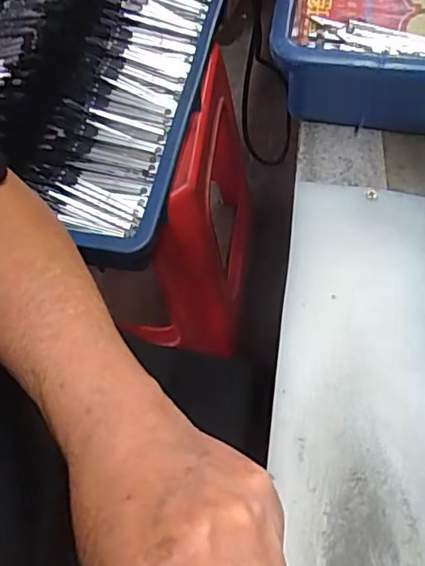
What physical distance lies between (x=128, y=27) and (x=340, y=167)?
0.342m

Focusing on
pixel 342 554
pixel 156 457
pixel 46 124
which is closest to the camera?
pixel 156 457

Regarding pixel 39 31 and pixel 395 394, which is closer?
pixel 395 394

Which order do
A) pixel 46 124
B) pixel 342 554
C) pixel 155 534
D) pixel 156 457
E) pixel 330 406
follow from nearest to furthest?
pixel 155 534, pixel 156 457, pixel 342 554, pixel 330 406, pixel 46 124

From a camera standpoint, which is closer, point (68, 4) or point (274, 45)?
point (274, 45)

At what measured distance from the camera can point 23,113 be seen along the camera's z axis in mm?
553

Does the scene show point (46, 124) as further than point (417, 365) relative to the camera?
Yes

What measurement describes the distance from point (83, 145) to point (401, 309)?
36.1 centimetres

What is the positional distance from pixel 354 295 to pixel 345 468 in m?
0.096

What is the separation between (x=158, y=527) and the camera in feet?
0.660

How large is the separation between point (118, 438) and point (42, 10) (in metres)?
0.520

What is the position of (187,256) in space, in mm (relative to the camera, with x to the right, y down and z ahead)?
(-28, -32, 667)

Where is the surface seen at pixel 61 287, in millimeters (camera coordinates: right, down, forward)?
(-74, 2, 290)

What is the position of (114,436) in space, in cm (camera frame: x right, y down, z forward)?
(-3.9, 6.1, 23.9)

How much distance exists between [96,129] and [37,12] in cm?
15.4

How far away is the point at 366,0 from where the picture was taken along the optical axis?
1.465ft

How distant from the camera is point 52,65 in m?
0.574

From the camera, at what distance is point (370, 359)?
0.322 meters

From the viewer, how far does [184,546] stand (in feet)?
0.639

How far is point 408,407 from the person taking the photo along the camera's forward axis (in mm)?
309

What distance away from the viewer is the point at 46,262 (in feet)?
0.970

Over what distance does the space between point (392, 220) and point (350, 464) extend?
0.494 feet

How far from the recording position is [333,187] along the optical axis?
37.3 centimetres
